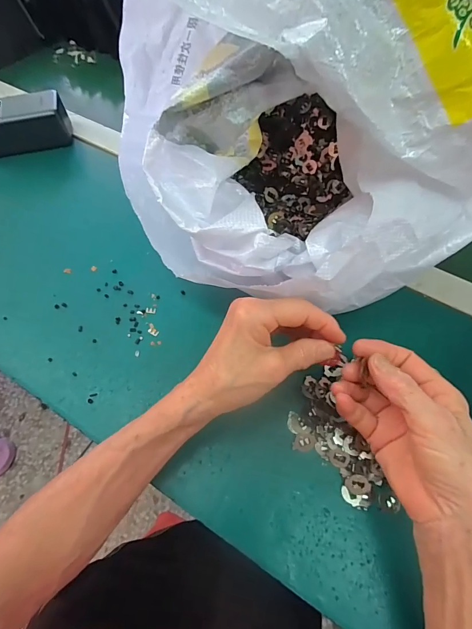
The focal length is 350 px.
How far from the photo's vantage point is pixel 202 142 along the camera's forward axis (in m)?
0.297

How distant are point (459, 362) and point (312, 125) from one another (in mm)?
305

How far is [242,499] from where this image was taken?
0.954ft

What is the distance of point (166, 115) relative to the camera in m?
0.258

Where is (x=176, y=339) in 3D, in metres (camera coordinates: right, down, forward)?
(-0.061, 0.026, 0.360)

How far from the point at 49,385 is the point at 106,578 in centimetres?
26.9

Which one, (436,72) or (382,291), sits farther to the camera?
(382,291)

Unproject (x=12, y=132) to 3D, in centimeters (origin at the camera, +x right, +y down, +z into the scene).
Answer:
(-30.2, -24.5, 47.2)

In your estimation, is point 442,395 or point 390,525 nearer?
point 442,395

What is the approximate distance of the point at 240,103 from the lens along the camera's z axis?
0.857 feet

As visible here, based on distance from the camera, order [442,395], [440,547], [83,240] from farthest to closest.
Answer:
1. [83,240]
2. [442,395]
3. [440,547]

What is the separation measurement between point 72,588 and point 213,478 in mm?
280

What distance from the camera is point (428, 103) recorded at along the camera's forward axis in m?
0.242

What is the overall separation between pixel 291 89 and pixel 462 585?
34.3 cm

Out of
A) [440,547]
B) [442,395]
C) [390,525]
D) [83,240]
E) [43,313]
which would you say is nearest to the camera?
[440,547]

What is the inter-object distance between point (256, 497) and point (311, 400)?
93mm

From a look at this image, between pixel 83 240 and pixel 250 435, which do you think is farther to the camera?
pixel 83 240

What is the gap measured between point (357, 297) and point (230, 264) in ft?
0.387

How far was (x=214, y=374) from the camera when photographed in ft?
0.829

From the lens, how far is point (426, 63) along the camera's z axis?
0.230 m

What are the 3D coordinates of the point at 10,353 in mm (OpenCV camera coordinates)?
(-228, 40, 351)

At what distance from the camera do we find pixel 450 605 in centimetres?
21.3

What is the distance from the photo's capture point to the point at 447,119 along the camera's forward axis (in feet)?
0.797
